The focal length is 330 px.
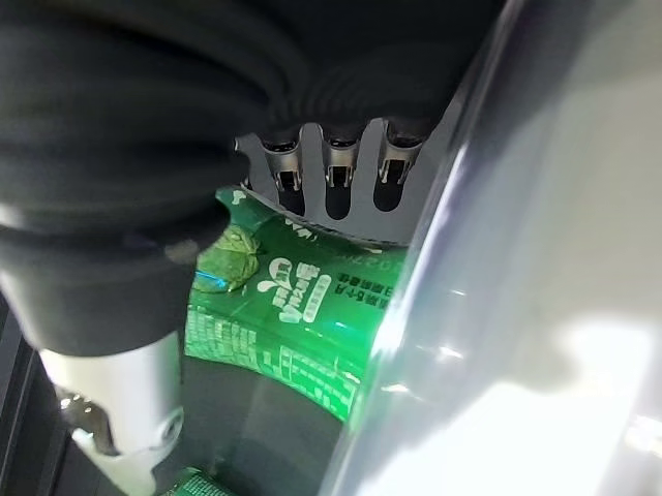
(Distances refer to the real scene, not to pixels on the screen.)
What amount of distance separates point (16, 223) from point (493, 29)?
0.12 metres

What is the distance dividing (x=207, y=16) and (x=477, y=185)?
8.2 centimetres

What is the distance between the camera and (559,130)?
3.40 inches

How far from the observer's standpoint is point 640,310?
0.07 m

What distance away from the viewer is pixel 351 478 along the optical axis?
0.10m

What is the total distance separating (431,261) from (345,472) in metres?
0.07

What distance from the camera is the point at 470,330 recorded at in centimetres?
9.1

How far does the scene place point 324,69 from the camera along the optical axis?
0.205ft

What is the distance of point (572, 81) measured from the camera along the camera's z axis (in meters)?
0.09

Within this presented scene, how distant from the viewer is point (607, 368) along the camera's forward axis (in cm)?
7.6

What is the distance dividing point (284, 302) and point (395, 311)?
0.115 ft

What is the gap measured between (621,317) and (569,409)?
25 mm

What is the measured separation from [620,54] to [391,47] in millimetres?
67

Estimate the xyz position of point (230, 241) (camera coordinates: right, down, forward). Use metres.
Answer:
(-0.027, -0.007, 0.105)

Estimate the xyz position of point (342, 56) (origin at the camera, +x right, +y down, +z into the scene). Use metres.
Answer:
(0.005, -0.039, 0.061)

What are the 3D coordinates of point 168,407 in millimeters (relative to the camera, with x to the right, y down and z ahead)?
(-33, 32, 74)

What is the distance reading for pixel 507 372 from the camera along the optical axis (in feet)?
0.28

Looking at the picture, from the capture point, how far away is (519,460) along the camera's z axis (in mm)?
81
